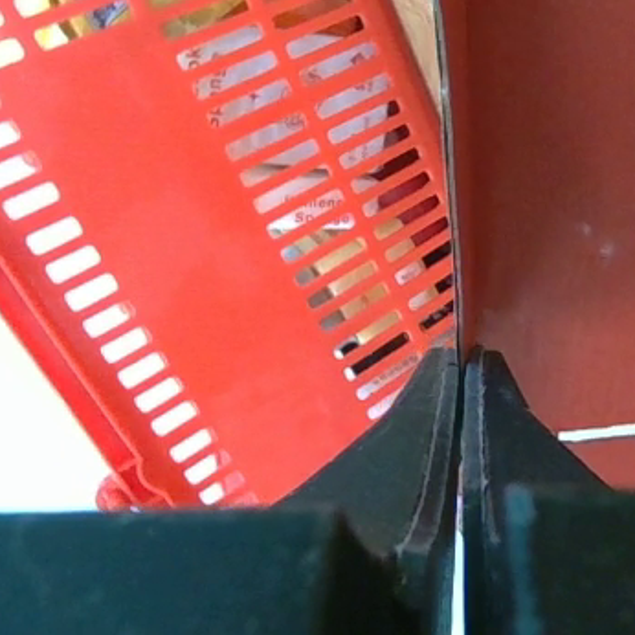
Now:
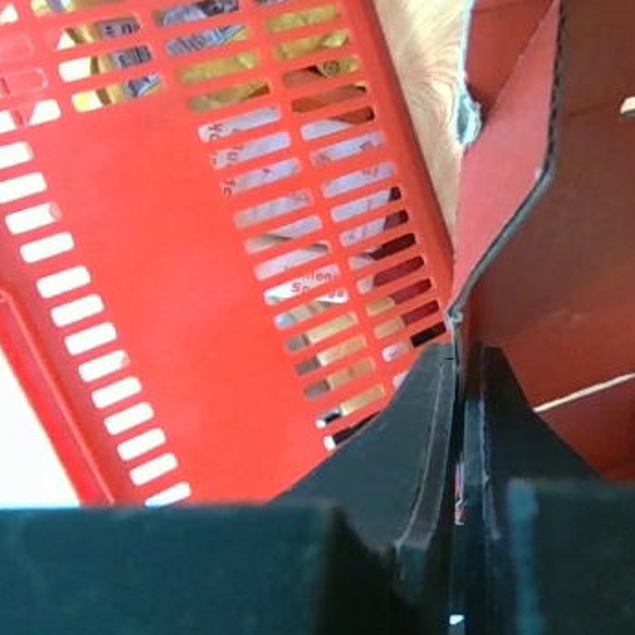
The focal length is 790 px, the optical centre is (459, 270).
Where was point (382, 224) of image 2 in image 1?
[383, 142]
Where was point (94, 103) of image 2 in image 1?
[59, 39]
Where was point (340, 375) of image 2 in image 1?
[354, 304]
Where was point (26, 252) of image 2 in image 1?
[10, 208]
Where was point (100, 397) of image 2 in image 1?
[109, 351]
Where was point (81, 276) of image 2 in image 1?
[72, 228]
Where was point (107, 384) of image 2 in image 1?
[115, 337]
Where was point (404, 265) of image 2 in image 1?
[409, 183]
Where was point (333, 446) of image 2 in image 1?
[354, 377]
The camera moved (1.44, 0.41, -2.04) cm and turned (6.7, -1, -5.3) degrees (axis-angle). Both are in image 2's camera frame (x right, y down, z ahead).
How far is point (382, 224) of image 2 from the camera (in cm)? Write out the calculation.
In image 1: (383, 142)
Lens distortion: small
Corrected for the turn = (383, 142) rotated by (-6.7, 1, 5.3) degrees = (405, 230)
Disparity in x = 405 - 382 = 23 px
Pixels from centre = 405 - 459 = -54 px
Depth = (focal length * move right - pixels from centre * move ahead) / disparity = (790 * 1.44 - (-54) * (-2.04)) / 23 = (1137.6 - 110.16) / 23 = 1027.44 / 23 = 44.7 cm
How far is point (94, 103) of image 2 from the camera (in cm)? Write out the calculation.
In image 1: (59, 39)
Lens distortion: small
Corrected for the turn = (59, 39) rotated by (-6.7, 1, 5.3) degrees = (105, 104)
Disparity in x = 105 - 94 = 11 px
Pixels from centre = 105 - 459 = -354 px
Depth = (focal length * move right - pixels from centre * move ahead) / disparity = (790 * 1.44 - (-354) * (-2.04)) / 11 = (1137.6 - 722.16) / 11 = 415.44 / 11 = 37.8 cm
